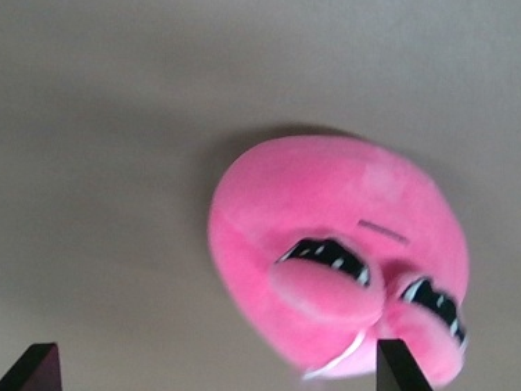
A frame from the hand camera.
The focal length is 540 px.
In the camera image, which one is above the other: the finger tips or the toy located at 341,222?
the toy located at 341,222
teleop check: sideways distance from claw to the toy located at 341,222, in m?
0.065 m right
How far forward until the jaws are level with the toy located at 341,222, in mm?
approx. 159 mm
